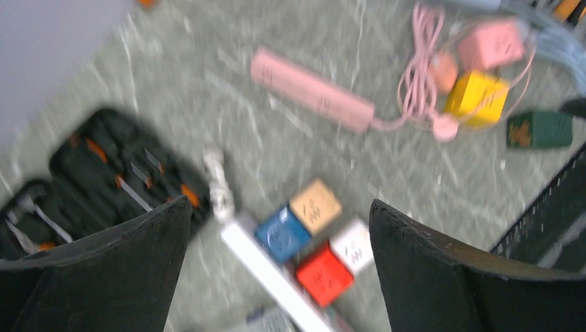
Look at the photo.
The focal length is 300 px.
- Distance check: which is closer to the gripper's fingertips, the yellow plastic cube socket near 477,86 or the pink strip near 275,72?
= pink strip
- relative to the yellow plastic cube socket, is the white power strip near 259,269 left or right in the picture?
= left
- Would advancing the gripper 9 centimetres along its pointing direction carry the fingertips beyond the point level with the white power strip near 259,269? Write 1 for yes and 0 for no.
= 1
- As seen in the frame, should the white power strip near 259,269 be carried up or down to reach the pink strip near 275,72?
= up
